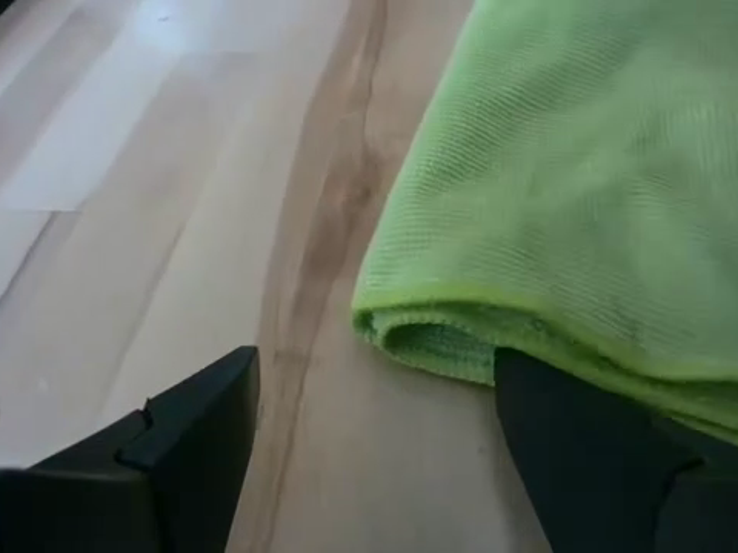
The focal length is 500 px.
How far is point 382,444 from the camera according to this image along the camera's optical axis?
0.115 m

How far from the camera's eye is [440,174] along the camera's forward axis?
0.133 m

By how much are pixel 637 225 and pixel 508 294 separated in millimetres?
41

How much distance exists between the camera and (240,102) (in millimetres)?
197

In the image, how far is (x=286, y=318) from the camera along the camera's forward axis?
0.138 metres

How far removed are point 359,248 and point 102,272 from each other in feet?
0.274

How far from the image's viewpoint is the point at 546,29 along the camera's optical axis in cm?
16.3

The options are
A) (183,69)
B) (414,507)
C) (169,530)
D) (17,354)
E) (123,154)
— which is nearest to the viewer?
(169,530)

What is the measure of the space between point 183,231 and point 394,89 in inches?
3.70

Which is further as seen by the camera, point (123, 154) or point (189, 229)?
point (123, 154)

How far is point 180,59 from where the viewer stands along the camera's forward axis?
0.222 meters

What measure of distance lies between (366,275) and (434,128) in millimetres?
50

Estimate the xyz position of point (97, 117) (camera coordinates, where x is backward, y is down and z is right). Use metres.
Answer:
(-0.204, -0.068, -0.116)

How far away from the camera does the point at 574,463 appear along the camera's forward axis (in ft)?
0.259

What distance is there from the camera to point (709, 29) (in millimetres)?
170

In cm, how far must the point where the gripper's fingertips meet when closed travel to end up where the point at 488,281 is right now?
3.0

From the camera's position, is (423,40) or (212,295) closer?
(212,295)

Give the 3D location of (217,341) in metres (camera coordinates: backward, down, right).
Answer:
(-0.136, 0.018, -0.042)

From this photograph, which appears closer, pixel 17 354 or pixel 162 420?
pixel 162 420

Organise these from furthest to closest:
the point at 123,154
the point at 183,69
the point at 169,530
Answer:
the point at 183,69 → the point at 123,154 → the point at 169,530

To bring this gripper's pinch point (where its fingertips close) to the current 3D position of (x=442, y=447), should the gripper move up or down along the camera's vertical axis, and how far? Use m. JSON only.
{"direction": "down", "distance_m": 0.019}

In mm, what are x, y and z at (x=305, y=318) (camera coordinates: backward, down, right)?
(-137, 12, -18)

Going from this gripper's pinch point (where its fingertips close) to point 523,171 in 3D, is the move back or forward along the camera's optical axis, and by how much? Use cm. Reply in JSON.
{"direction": "forward", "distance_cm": 2.3}

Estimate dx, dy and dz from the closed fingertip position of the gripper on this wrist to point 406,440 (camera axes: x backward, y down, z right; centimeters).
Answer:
(-0.5, 1.8, 0.7)

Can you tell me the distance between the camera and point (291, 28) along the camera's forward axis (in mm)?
224

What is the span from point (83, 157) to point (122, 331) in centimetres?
9.0

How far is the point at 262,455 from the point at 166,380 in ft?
0.116
